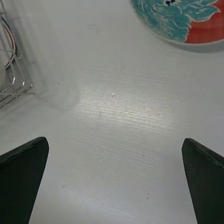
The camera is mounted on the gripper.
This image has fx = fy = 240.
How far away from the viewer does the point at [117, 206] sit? 14.2 in
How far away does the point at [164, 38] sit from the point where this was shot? 12.8 in
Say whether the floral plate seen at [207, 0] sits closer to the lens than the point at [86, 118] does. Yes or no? yes
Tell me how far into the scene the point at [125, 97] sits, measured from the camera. 14.7 in
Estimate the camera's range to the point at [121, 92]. 14.9 in
